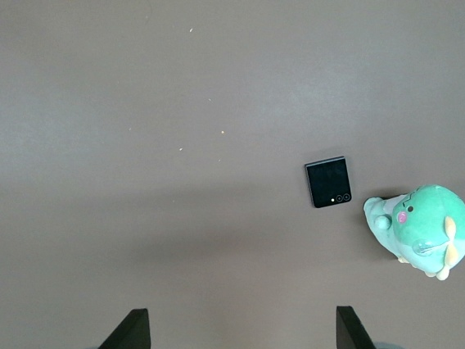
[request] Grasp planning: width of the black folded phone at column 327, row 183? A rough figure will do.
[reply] 0.07 metres
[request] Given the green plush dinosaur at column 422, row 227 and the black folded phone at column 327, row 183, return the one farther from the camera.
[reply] the black folded phone
